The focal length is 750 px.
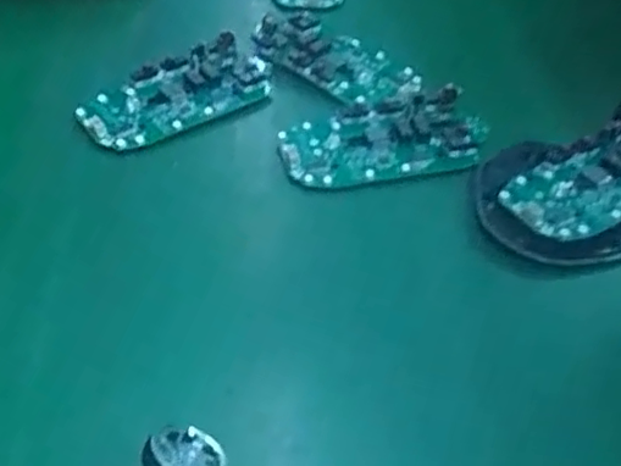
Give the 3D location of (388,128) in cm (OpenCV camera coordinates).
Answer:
(3.6, -4.8, 34.6)

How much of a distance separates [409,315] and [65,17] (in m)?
0.254

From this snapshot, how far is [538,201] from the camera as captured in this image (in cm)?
31.5

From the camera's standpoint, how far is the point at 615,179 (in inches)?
12.87

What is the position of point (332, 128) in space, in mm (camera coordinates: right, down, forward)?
(10, -48, 344)

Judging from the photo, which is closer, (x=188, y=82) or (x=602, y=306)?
(x=602, y=306)

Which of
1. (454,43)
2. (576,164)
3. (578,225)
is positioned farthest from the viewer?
(454,43)

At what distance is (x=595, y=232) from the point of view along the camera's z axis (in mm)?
306

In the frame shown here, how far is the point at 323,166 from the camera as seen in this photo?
32.9 cm

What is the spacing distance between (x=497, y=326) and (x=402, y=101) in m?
0.114

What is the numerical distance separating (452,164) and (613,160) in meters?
0.072

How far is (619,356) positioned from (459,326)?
0.241 feet

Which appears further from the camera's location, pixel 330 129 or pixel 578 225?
pixel 330 129

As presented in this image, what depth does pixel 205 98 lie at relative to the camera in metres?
0.355

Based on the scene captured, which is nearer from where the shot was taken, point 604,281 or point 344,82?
point 604,281

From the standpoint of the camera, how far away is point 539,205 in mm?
314

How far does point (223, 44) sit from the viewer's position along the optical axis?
37.3cm

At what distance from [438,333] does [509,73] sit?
1.536ft

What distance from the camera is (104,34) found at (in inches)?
16.20

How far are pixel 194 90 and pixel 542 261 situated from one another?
0.586 ft

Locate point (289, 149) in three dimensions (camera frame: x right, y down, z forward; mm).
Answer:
(-9, -37, 335)

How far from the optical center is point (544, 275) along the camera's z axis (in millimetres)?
306

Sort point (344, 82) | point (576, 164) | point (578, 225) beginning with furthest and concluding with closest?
point (344, 82)
point (576, 164)
point (578, 225)
